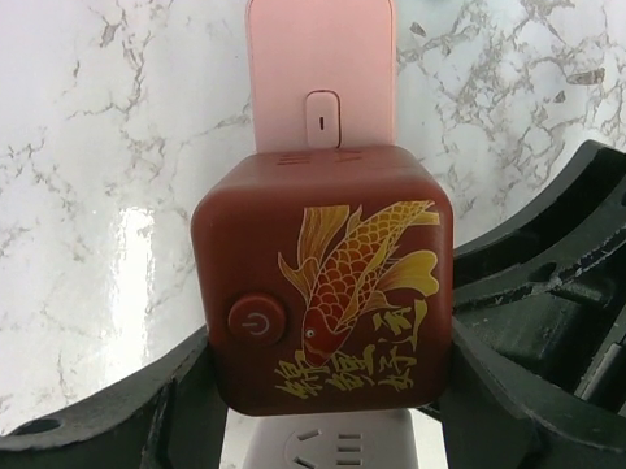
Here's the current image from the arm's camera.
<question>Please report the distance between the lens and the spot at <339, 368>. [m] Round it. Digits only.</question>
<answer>0.11</answer>
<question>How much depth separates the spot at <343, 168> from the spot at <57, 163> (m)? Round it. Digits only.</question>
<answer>0.12</answer>
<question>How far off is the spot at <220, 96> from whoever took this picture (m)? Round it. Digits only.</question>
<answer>0.25</answer>
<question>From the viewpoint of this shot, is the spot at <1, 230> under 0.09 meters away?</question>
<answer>nope</answer>
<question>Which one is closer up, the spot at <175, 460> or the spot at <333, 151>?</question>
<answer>spot at <175, 460></answer>
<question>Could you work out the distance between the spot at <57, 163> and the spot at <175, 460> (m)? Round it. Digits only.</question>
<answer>0.18</answer>
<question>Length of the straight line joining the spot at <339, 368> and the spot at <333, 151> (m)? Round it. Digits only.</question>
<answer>0.06</answer>
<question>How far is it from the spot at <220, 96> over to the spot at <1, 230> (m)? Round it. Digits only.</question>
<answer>0.12</answer>
